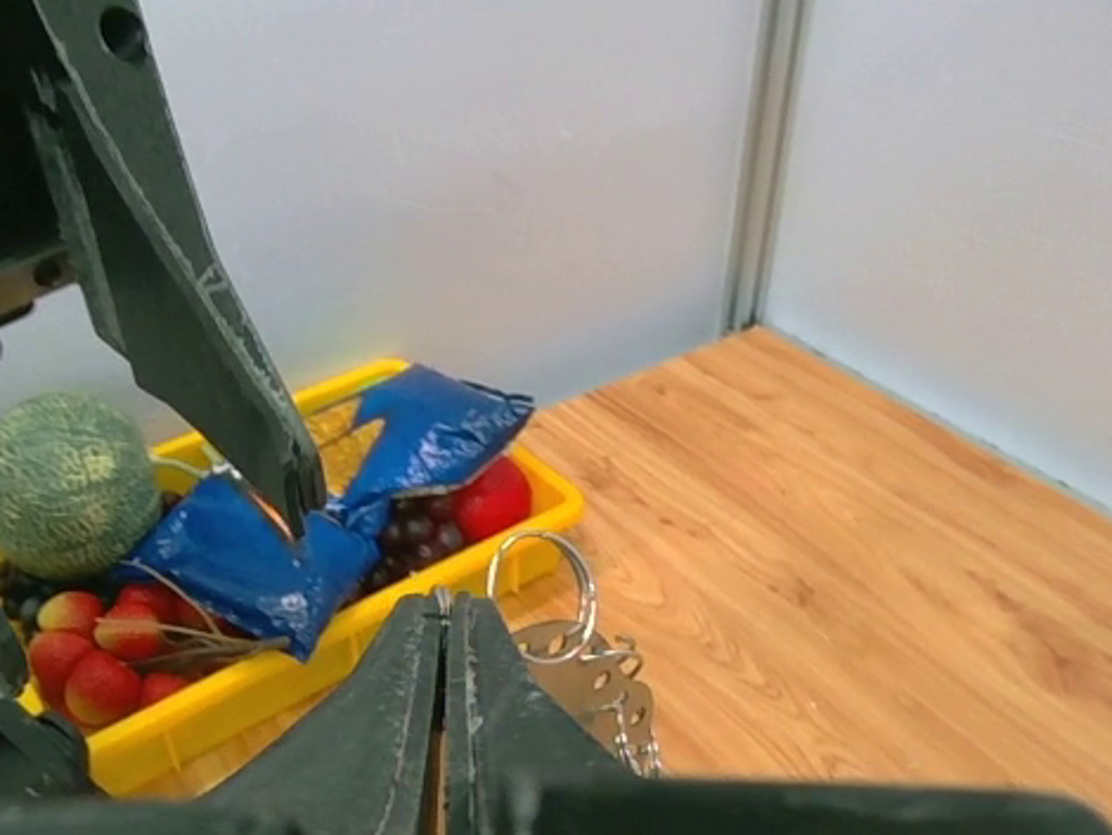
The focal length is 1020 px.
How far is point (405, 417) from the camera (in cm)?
66.0
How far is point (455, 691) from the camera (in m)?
0.10
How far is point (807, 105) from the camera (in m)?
0.87
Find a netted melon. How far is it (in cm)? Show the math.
Pixel: (65, 497)
Opposite edges: (43, 395), (82, 575)
Size in the image = sqrt((82 - 43)**2 + (575 - 395)**2) = 184 px
Real size ~ 11.3 cm
Depth = focal length * real size / size in the image = 1020 * 11.3 / 184 = 62.6 cm
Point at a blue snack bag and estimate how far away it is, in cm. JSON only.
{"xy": [273, 585], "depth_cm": 58.7}
